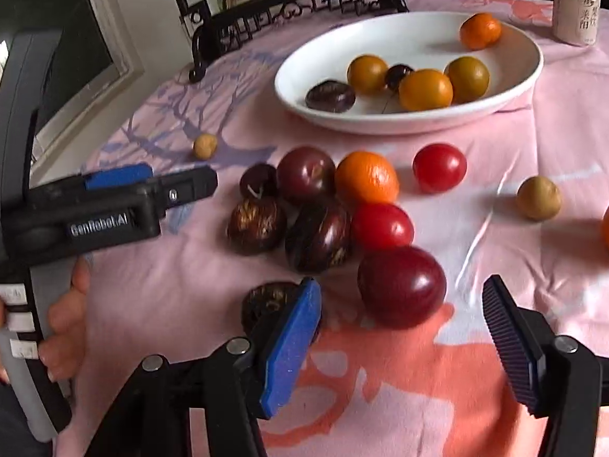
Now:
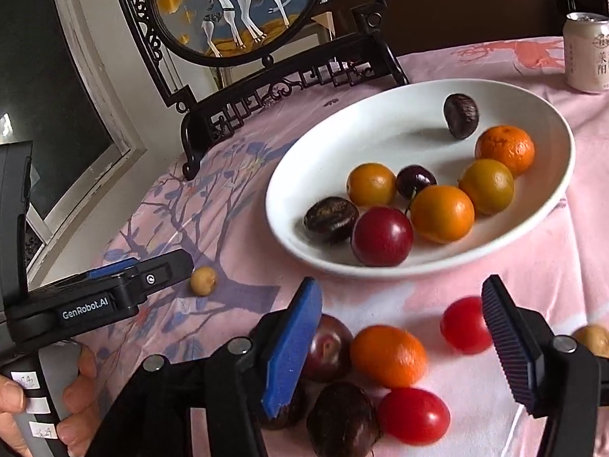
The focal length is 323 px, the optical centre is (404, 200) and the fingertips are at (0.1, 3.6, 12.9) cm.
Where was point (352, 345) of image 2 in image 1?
[336, 172]
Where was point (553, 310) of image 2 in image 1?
[510, 173]
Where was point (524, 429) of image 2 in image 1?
[478, 257]
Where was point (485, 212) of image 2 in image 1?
[462, 95]
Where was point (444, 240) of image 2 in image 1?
[425, 109]
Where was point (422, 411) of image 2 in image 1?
[390, 221]
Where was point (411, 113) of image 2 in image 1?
[408, 30]
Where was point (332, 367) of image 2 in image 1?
[316, 190]
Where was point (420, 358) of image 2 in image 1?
[392, 181]
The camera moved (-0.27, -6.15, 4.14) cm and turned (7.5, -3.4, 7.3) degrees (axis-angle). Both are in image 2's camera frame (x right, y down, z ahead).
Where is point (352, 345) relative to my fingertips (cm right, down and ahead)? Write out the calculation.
In image 1: (336, 172)
Lens distortion: too large to triangulate
Depth by eye: about 14.4 cm
Right of the camera: about -2.5 cm
Down from the camera: about 7.0 cm
From the fingertips = (right, down, depth) - fingertips = (-2.5, 7.0, 14.4) - (0.1, 3.6, 12.9) = (-2.6, 3.4, 1.5) cm
Would closing now pinch that exact spot? no
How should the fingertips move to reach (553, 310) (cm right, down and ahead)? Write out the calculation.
In image 1: (510, 173)
Lens distortion: too large to triangulate
Depth by eye: about 15.7 cm
Right of the camera: about 8.2 cm
Down from the camera: about 6.1 cm
From the fingertips = (right, down, depth) - fingertips = (8.2, 6.1, 15.7) - (0.1, 3.6, 12.9) = (8.1, 2.5, 2.8) cm
Would closing now pinch that exact spot? no
